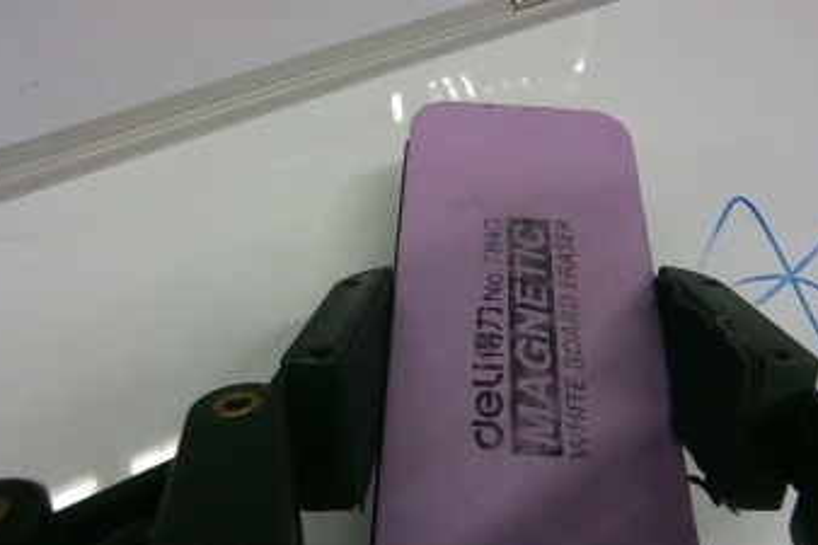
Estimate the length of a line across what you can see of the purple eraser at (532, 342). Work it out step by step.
True size ≈ 4.4 cm
Edge pixels: (393, 342), (659, 342)
Apparent size = 659 - 393 = 266 px
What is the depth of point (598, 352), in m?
0.085
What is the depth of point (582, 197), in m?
0.098
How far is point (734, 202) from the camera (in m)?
0.148
